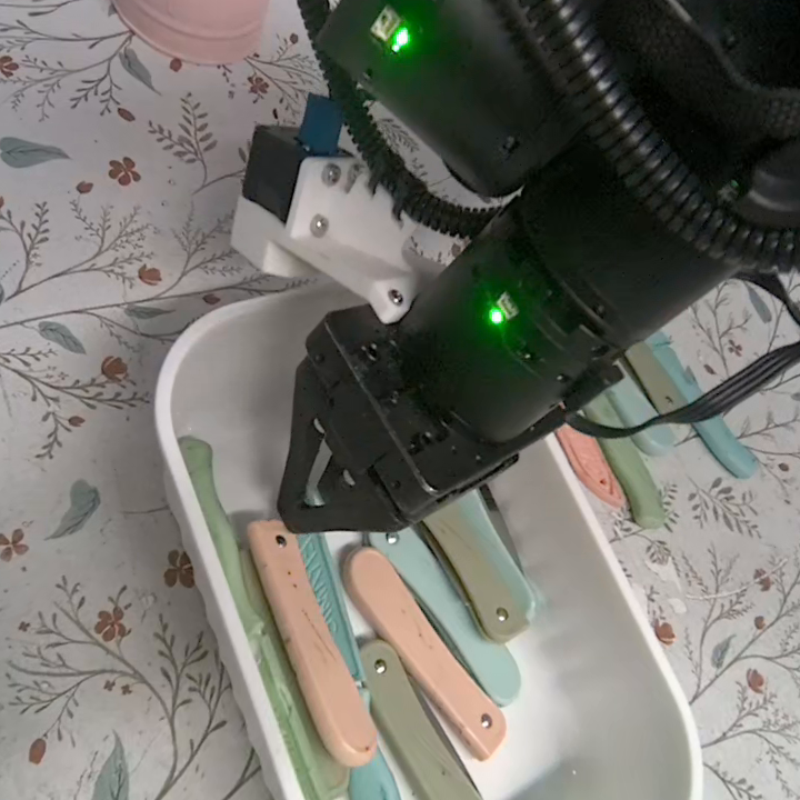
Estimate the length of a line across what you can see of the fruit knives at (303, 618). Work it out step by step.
Real size ~ 9.9 cm
Edges: (267, 521), (359, 766)
Apparent size = sqrt((359 - 267)**2 + (766 - 521)**2) = 262 px
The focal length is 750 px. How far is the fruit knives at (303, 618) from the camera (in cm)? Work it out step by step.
Depth = focal length * real size / apparent size = 750 * 9.9 / 262 = 28.3 cm
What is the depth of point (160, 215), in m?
0.383
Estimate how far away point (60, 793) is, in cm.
27.2
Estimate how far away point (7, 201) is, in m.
0.358
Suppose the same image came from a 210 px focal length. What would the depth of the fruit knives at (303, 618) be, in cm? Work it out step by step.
Depth = focal length * real size / apparent size = 210 * 9.9 / 262 = 7.9 cm
